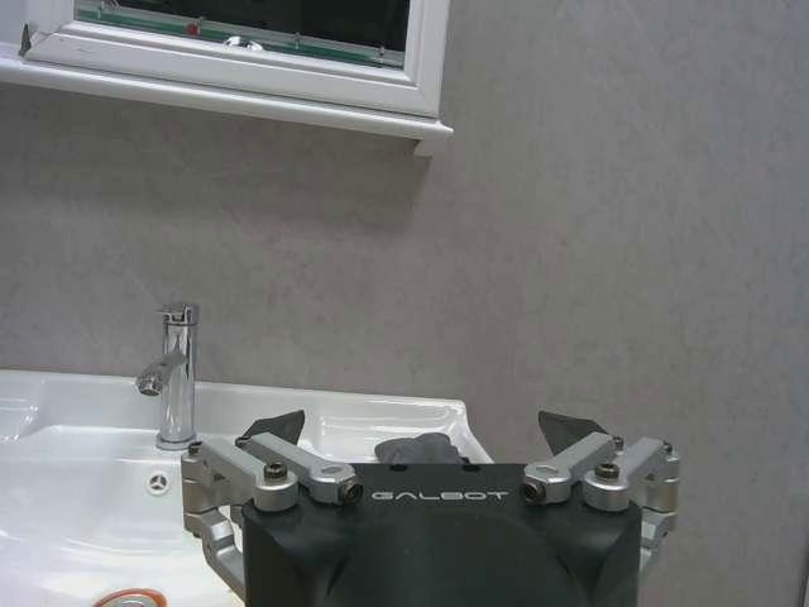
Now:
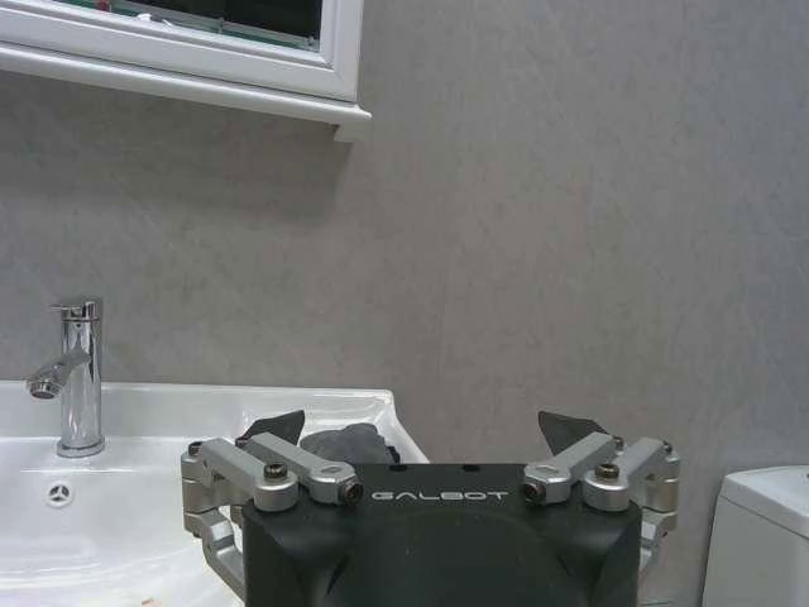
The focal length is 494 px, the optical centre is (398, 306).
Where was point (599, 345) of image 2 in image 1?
[683, 363]
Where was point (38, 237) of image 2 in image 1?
[144, 247]
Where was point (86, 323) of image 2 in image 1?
[184, 327]
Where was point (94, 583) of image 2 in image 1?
[187, 568]
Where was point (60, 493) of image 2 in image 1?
[158, 482]
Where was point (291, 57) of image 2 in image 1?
[375, 76]
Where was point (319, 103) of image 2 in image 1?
[402, 120]
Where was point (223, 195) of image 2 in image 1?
[307, 208]
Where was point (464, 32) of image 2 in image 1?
[545, 43]
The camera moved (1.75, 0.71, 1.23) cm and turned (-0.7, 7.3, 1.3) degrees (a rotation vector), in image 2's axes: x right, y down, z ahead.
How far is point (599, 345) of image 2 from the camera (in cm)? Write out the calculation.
Same point in image 1: (683, 363)
Lens distortion: small
Without the rotation = (683, 363) rotated by (0.7, -7.3, -1.3) degrees = (605, 348)
Disparity in x = 605 - 599 = 6 px, too small to triangulate
Estimated depth ≈ 84.8 cm
